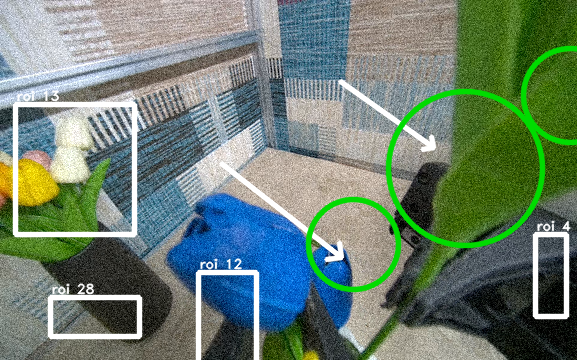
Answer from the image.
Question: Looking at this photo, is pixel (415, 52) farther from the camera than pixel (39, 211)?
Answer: yes

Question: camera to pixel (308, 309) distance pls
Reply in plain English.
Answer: 77 mm from the camera.

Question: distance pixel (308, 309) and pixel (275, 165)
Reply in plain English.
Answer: The distance is about 675 mm.

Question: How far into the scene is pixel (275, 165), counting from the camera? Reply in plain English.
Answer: It's about 747 mm away.

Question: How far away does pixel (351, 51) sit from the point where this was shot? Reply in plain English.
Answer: It's 558 mm away.

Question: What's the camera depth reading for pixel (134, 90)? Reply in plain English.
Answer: 432 mm.

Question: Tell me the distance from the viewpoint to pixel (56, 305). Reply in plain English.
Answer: Somewhere near 397 mm.

